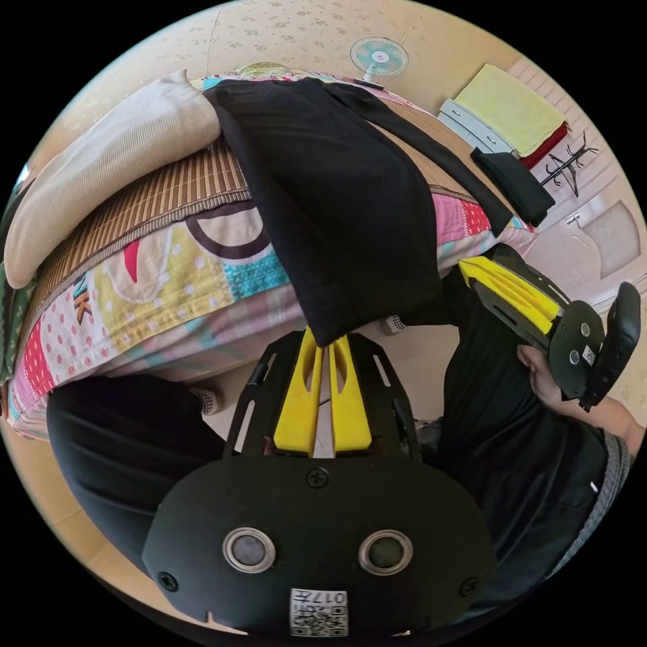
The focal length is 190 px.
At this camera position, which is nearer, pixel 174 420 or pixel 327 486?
pixel 327 486

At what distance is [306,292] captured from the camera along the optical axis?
8.2 centimetres

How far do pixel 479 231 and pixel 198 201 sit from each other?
449 mm

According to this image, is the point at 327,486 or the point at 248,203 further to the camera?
the point at 248,203

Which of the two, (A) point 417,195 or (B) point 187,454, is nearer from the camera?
(B) point 187,454

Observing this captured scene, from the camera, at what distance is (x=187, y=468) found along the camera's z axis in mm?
126

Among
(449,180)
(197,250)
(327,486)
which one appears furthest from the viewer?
(449,180)

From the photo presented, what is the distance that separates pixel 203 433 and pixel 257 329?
0.175 metres

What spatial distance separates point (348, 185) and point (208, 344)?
9.13 inches

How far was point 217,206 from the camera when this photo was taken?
0.419 feet

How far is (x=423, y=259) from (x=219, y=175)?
247 millimetres

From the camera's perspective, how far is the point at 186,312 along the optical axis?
0.140 m

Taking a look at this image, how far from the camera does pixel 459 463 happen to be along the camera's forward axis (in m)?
0.196

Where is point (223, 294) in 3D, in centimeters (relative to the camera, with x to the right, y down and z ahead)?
(-8.6, -3.0, 14.6)

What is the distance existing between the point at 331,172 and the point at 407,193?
9.8 cm

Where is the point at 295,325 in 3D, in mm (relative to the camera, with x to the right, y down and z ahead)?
(-39, -6, 250)

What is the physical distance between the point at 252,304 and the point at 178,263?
7.8cm

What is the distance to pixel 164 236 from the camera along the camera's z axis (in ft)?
0.375

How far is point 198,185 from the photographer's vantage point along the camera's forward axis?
0.420 ft

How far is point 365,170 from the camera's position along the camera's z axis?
6.78 inches

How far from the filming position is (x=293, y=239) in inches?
3.33

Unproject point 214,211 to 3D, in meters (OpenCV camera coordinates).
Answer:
(-0.095, -0.101, 0.127)

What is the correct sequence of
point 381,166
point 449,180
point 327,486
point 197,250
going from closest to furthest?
point 327,486 < point 197,250 < point 381,166 < point 449,180
